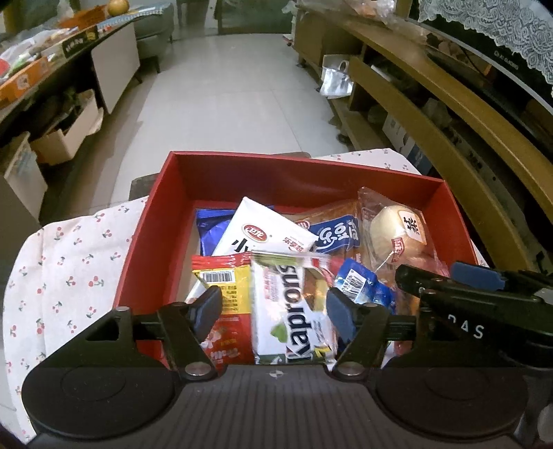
Between the tiled floor at [235, 90] and the red box at [152, 241], which is nearer the lens?
Pretty sure it's the red box.
Between the spot at [182, 131] and the spot at [431, 110], which is nearer the lens?
Pretty sure it's the spot at [431, 110].
Between the spot at [222, 91] and the spot at [129, 116], which is nearer the lens?
Pretty sure it's the spot at [129, 116].
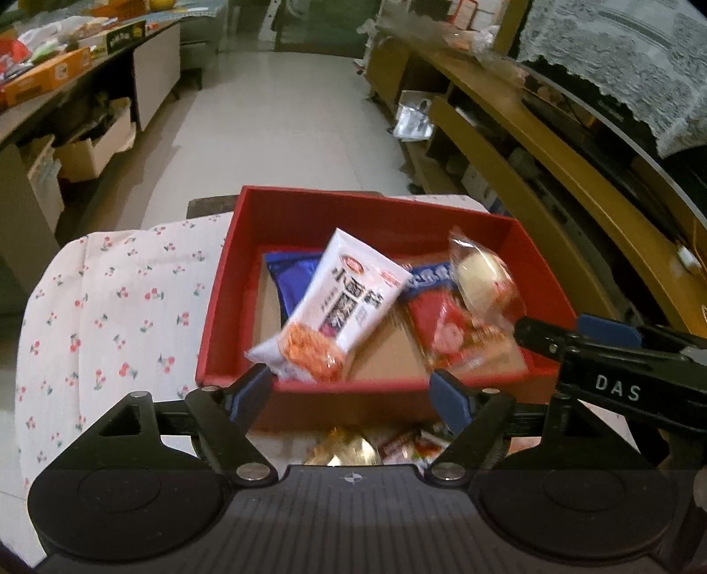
Between the spot at [345, 44] and the white packet at [348, 296], which is nearer the lens?
Pretty sure it's the white packet at [348, 296].
Between the spot at [570, 149] and the red box at [274, 212], which is nearer the lens?
Pretty sure it's the red box at [274, 212].
Between the spot at [427, 433] and the spot at [301, 286], which is nearer the lens?
Pretty sure it's the spot at [427, 433].
